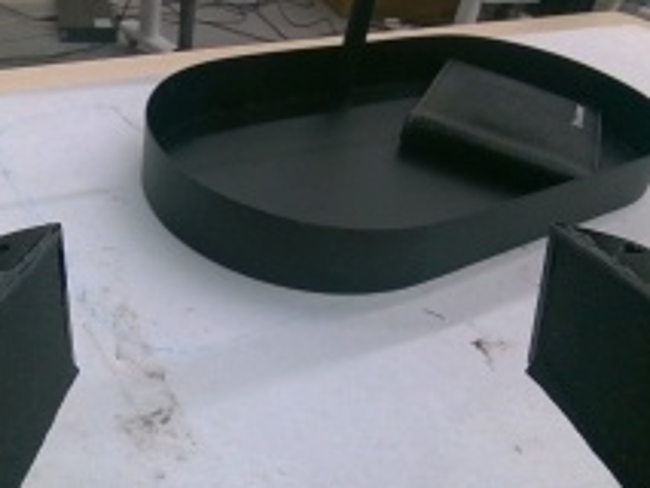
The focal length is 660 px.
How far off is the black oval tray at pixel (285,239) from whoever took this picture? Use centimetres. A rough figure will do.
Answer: ~24cm
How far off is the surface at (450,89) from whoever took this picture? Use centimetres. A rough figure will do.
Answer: ~39cm
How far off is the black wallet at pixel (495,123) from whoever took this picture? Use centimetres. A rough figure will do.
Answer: ~37cm
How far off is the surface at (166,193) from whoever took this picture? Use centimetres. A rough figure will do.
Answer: ~25cm
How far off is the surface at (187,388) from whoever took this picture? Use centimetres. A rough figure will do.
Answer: ~20cm
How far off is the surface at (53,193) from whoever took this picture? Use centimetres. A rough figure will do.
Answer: ~27cm
